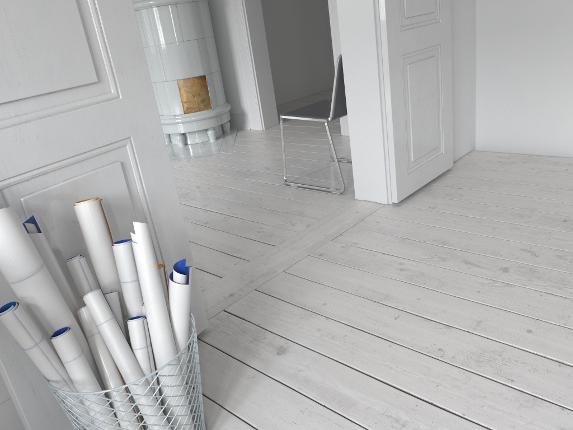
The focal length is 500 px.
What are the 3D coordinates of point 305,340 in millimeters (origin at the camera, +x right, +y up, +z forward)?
(64, -438, 1707)

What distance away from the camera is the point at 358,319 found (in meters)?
1.77

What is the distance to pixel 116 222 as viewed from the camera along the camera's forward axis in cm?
145

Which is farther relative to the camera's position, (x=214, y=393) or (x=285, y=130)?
(x=285, y=130)

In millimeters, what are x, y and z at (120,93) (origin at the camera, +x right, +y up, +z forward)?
(-473, 342, 1415)

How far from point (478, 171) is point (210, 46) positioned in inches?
110

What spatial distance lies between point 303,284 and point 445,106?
4.97ft

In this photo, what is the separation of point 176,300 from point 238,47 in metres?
3.98

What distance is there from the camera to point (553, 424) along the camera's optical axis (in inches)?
49.1

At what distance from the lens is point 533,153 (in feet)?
10.5

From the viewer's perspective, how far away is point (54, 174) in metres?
1.28

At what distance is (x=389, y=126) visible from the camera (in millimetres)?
2524

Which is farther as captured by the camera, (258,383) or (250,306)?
(250,306)

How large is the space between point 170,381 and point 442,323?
969 mm

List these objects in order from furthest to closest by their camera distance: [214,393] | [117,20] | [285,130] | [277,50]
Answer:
[277,50] > [285,130] > [214,393] > [117,20]

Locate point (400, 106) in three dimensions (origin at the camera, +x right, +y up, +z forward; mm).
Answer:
(585, 548, 2538)

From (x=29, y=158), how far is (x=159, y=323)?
0.52m

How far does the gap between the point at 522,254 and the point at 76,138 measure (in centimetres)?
172

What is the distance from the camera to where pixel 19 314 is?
3.50 feet

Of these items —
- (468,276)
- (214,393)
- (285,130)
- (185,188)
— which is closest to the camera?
(214,393)

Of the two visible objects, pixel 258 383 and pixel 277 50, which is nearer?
pixel 258 383

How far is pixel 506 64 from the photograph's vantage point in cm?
312

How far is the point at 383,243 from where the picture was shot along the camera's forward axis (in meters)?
2.31
